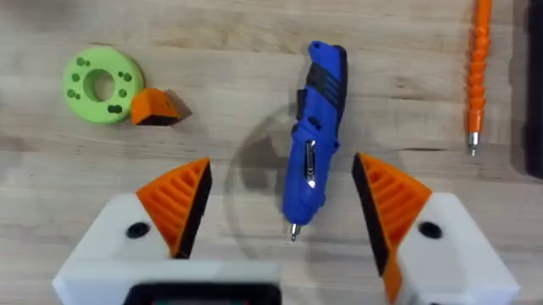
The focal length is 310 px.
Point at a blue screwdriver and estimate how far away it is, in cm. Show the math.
Position in the image: (323, 94)
Endpoints: (302, 226), (329, 45)
Size in pixels = sqrt((329 - 302)**2 + (226 - 45)**2) = 183 px
Physical size ~ 20.3 cm
Depth = focal length * physical size / size in pixels = 310 * 20.3 / 183 = 34.4 cm
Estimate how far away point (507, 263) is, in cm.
38.6
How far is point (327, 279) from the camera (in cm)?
38.9
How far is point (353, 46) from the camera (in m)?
0.37
